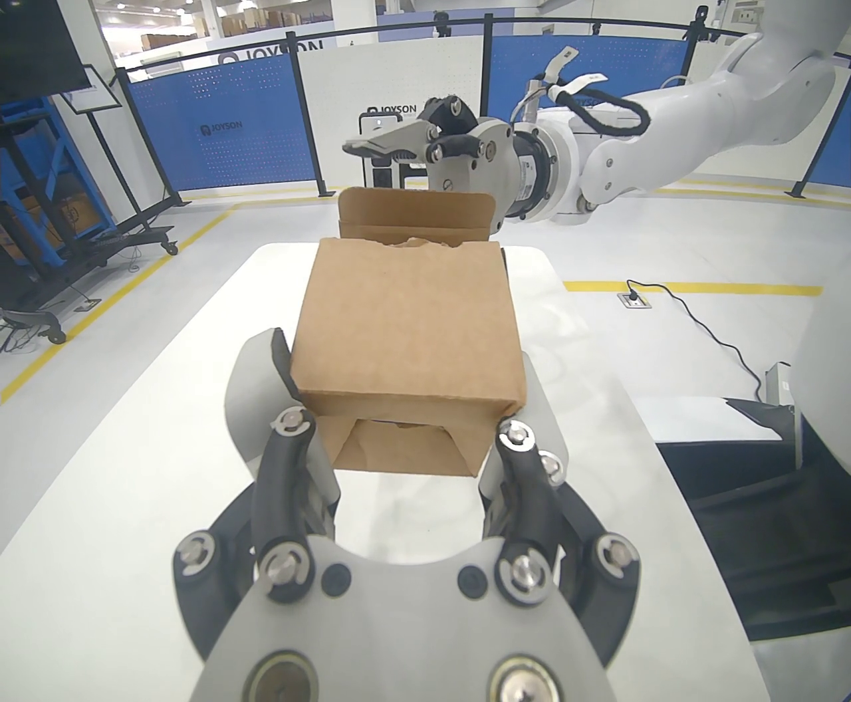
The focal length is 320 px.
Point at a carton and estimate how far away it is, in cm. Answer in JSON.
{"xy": [405, 314], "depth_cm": 11.5}
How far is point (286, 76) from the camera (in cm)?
231.8
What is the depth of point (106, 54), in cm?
215.4
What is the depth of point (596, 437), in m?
0.319
